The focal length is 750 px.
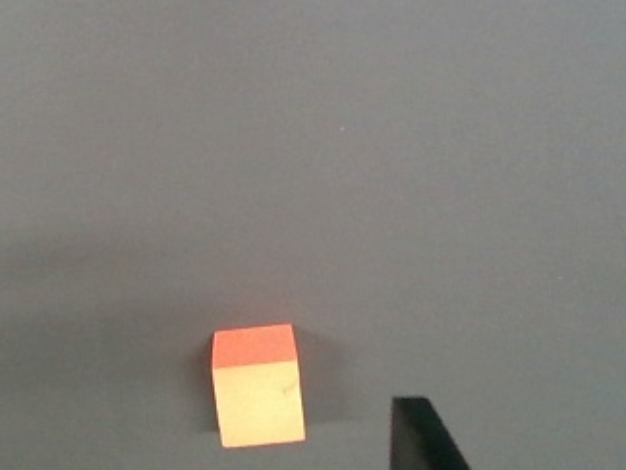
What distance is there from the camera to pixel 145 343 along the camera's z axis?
58.5 centimetres

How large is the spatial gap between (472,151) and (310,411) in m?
0.239

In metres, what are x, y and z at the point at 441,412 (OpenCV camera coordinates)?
(0.099, 0.139, 0.629)

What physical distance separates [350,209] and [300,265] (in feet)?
0.188

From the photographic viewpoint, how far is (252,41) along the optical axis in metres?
0.524

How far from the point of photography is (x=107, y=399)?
0.596m

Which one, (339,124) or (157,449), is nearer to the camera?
(339,124)

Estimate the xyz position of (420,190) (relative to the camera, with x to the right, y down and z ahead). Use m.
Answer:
(0.078, -0.034, 0.571)

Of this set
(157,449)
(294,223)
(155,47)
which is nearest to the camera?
(155,47)

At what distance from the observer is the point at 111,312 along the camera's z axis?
57.4cm

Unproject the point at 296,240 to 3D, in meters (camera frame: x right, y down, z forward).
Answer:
(-0.014, 0.004, 0.573)

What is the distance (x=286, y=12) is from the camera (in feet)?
1.707

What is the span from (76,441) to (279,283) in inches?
8.39

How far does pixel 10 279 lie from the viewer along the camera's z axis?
55.8cm

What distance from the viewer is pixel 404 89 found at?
0.547 meters

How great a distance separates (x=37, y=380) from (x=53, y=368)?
0.017 meters

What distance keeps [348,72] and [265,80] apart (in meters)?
0.060

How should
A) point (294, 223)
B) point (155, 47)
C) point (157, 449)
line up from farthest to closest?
point (157, 449)
point (294, 223)
point (155, 47)

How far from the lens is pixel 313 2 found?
1.708 ft

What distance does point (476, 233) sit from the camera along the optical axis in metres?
0.585

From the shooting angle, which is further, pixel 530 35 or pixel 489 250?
pixel 489 250

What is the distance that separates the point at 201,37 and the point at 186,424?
307 mm
